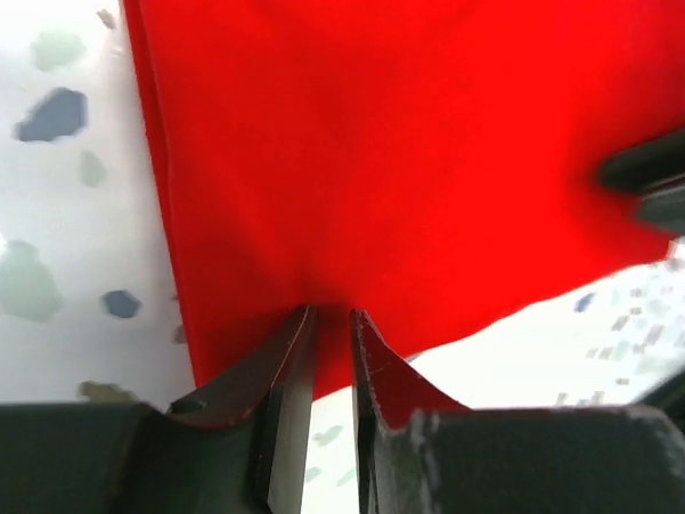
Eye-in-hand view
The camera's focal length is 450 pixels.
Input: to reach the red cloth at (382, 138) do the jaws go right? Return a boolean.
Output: True
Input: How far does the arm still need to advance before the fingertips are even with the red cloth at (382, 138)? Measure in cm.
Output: Around 4.0 cm.
